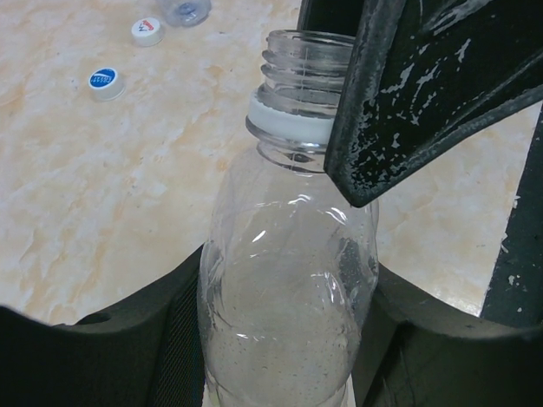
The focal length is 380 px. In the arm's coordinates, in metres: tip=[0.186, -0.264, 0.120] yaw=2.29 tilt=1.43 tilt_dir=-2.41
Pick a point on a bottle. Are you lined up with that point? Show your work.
Bottle: pixel (289, 280)
Where the gripper would land if lowered vertically: (281, 247)
Offset right in the picture ≈ 0.009 m
Offset up in the picture ≈ -0.033 m
Picture right, in the arm's axes = (cos(yaw), sin(yaw)) = (cos(2.29), sin(2.29)) = (-0.659, 0.752)
Picture up, in the arm's axes = (-sin(yaw), cos(yaw)) = (-0.752, -0.659)
Move = offset right · picture right + offset up · picture up = 0.009 · (-0.659, 0.752) + (-0.033) · (-0.752, -0.659) = (0.019, 0.029) m
New position = tip + move = (0.186, -0.264) + (0.019, 0.029) = (0.205, -0.235) m
Distance to move = √(0.019² + 0.029²) = 0.035 m
Lined up (within 0.02 m)? 0.035 ≥ 0.02, so no
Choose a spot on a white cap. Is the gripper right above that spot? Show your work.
White cap: pixel (148, 33)
Where the gripper would land if lowered vertically: (281, 247)
Offset right in the picture ≈ -0.148 m
Offset up in the picture ≈ 0.285 m
Picture right, in the arm's axes = (cos(yaw), sin(yaw)) = (cos(2.29), sin(2.29)) = (-0.659, 0.752)
Picture up, in the arm's axes = (-sin(yaw), cos(yaw)) = (-0.752, -0.659)
Move = offset right · picture right + offset up · picture up = -0.148 · (-0.659, 0.752) + 0.285 · (-0.752, -0.659) = (-0.117, -0.299) m
New position = tip + move = (0.186, -0.264) + (-0.117, -0.299) = (0.069, -0.563) m
Distance to move = √((-0.117)² + (-0.299)²) = 0.321 m
Lined up (within 0.02 m)? 0.321 ≥ 0.02, so no
